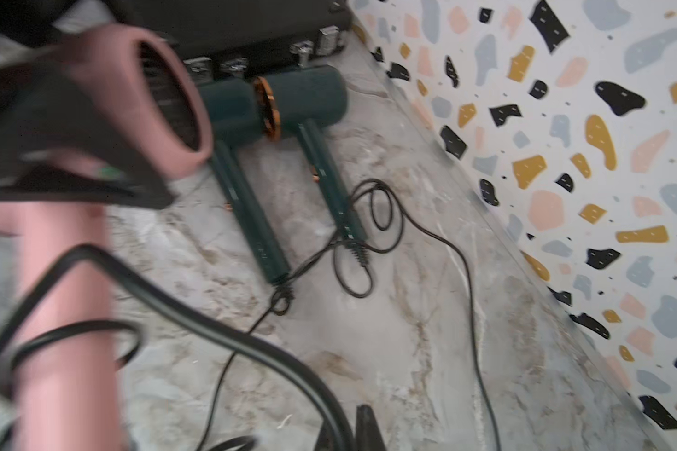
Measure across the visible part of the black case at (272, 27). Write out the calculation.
Physical size ≈ 27.2 cm
Edges: (145, 27), (350, 27)
Apparent size = 350 - 145 = 205 px
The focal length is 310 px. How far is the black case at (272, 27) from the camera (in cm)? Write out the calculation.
Distance from the camera = focal length · physical size / apparent size = 310 · 27.2 / 205 = 41.1 cm
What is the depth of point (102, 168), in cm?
13.9
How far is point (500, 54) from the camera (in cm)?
41.0
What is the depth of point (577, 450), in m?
0.414
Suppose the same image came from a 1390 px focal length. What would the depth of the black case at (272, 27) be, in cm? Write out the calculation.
Distance from the camera = focal length · physical size / apparent size = 1390 · 27.2 / 205 = 184.4 cm
